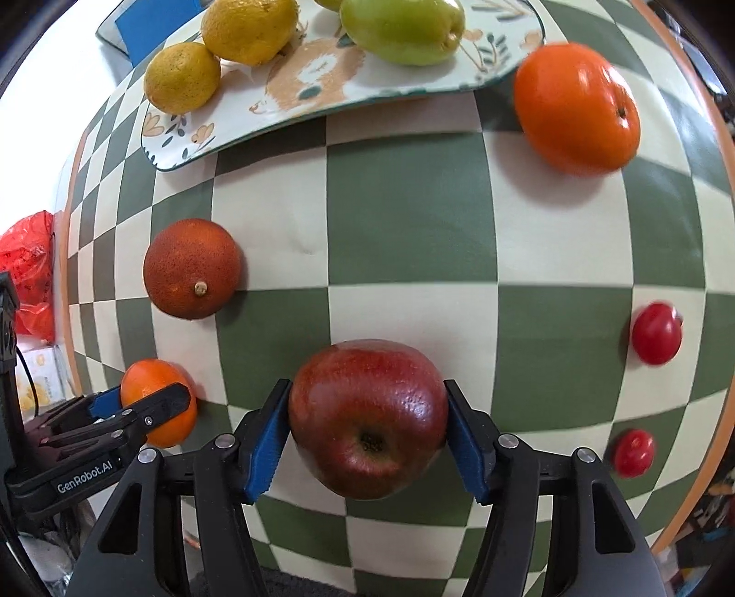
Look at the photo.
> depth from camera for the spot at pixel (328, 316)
roughly 137mm
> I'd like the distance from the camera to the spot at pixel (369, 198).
roughly 125mm
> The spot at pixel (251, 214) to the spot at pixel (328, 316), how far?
roughly 72mm
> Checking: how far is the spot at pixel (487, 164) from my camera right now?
roughly 109mm
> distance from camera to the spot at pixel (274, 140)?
roughly 134mm
